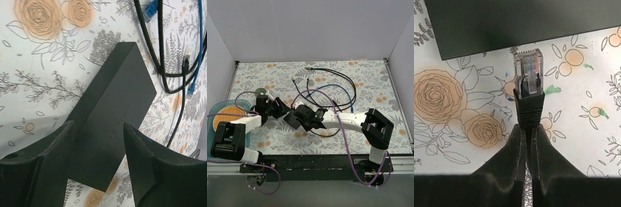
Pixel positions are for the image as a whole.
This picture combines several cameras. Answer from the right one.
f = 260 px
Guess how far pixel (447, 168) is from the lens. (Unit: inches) About 8.0 inches from the camera.
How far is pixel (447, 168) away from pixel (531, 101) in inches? About 4.4 inches apart.
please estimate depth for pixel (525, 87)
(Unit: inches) It's 4.7 inches away.
